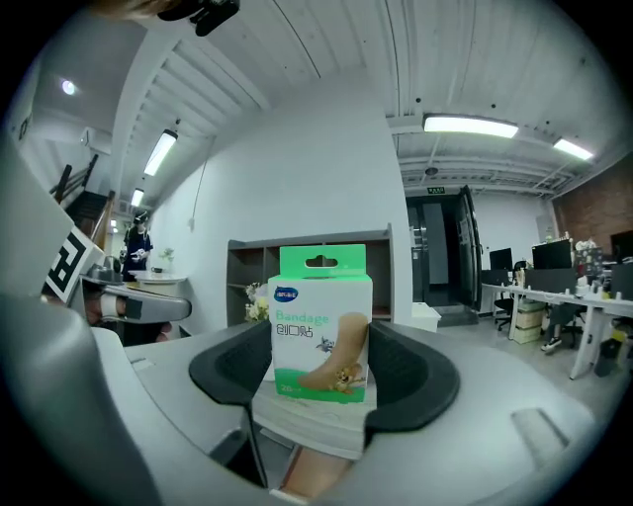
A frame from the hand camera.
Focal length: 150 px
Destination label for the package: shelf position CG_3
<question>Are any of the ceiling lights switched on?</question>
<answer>Yes, several of the ceiling lights are switched on.</answer>
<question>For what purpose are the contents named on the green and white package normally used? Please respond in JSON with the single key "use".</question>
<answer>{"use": "covering and protecting minor wounds"}</answer>
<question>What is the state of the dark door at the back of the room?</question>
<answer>Open</answer>
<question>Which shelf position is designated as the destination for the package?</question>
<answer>The designated shelf position is CG_3.</answer>
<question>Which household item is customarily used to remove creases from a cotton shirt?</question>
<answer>A clothes iron</answer>
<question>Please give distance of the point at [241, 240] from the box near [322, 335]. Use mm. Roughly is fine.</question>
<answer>1017mm.</answer>
